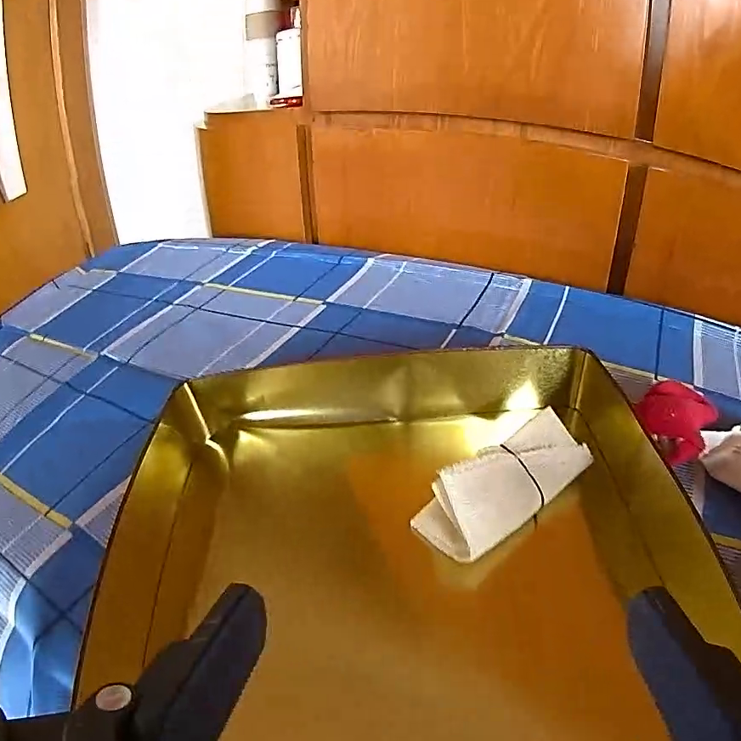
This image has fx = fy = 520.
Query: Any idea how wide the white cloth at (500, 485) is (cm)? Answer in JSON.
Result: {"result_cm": 4.5}
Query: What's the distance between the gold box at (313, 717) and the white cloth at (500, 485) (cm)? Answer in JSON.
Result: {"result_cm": 14.8}
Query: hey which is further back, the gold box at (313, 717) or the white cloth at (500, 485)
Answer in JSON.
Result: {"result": "white cloth"}
